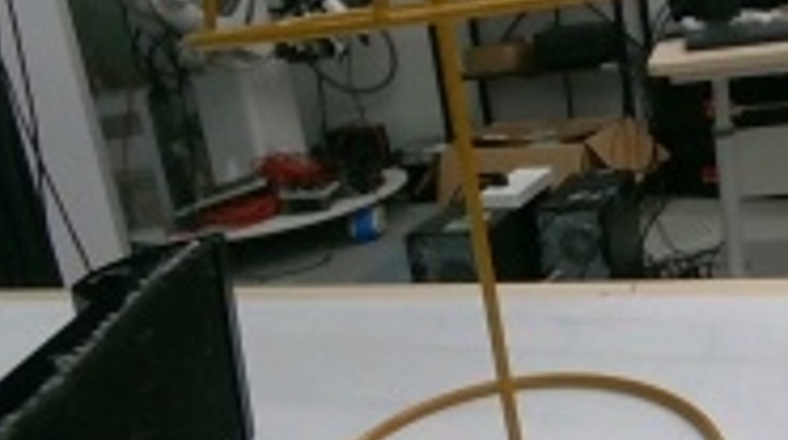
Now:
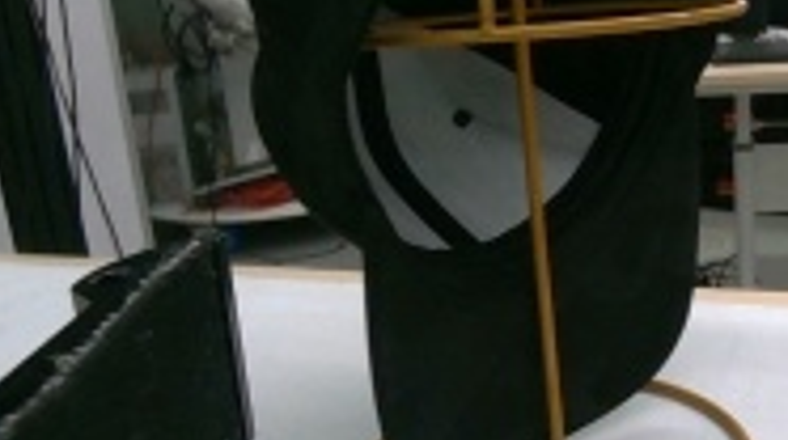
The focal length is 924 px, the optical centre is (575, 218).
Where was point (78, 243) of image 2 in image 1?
[51, 275]
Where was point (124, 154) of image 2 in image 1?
[100, 180]
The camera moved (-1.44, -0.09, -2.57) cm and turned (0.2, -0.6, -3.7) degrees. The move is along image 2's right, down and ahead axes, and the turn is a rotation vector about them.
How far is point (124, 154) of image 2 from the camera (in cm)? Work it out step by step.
Same point in image 1: (100, 180)
Lens distortion: small
With the camera's turn undone = (100, 180) rotated by (-0.2, 0.6, 3.7) degrees = (116, 153)
Disparity in x = 116 - 124 = -8 px, too small to triangulate
Estimated depth: about 231.7 cm
